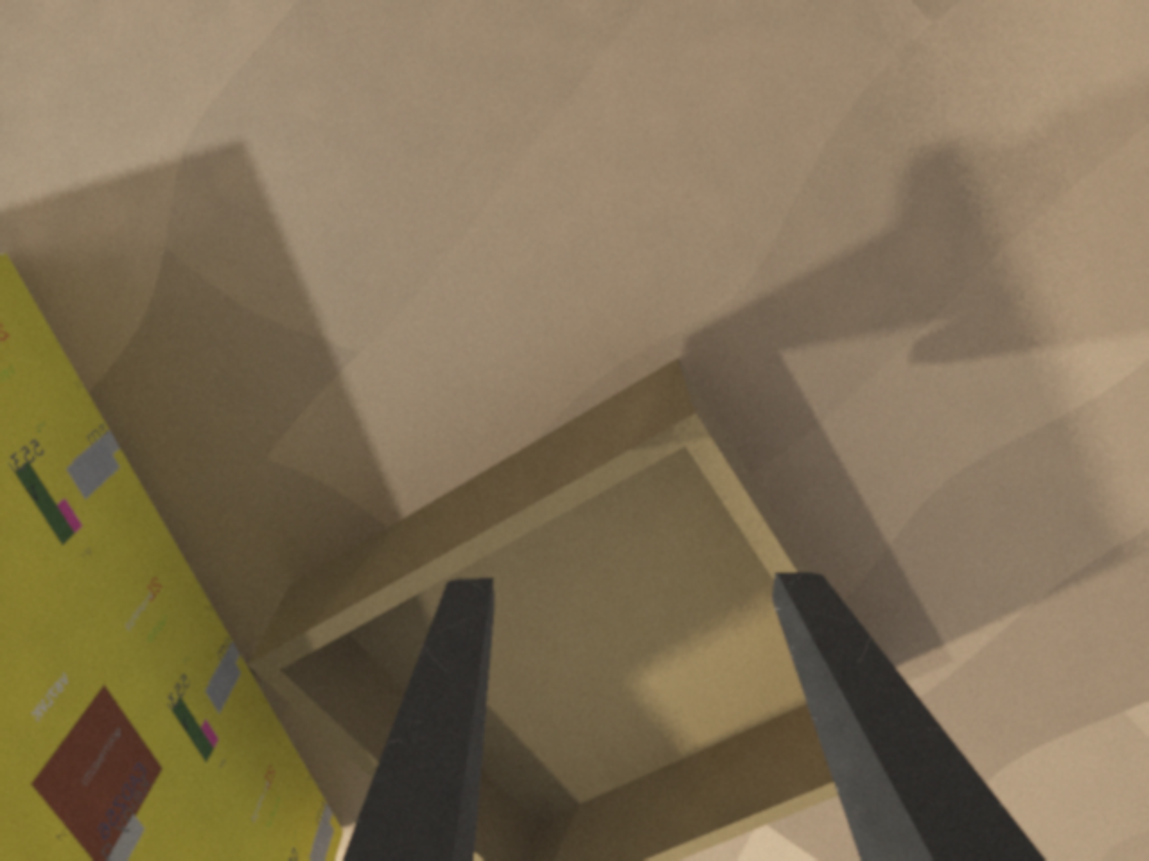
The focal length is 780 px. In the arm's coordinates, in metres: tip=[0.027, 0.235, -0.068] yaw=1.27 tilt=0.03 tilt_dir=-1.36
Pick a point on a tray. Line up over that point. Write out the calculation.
Tray: pixel (587, 637)
Spot straight below the gripper: (621, 474)
Gap right in the image ≈ -0.005 m
Gap up in the image ≈ -0.054 m
Image right, in the arm's axes = (cos(yaw), sin(yaw)) = (cos(1.27), sin(1.27)) = (0.296, 0.955)
Image up, in the arm's axes = (-sin(yaw), cos(yaw)) = (-0.955, 0.296)
Move = gap right × image right + gap up × image up = -0.005 × (0.296, 0.955) + (-0.054) × (-0.955, 0.296) = (0.050, -0.021) m
Goal = tip + move = (0.027, 0.235) + (0.050, -0.021) = (0.077, 0.214) m
Length of the move = √(0.050² + (-0.021)²) = 0.054 m
Lined up before moving (within 0.02 m)? 0.054 ≥ 0.02, so no
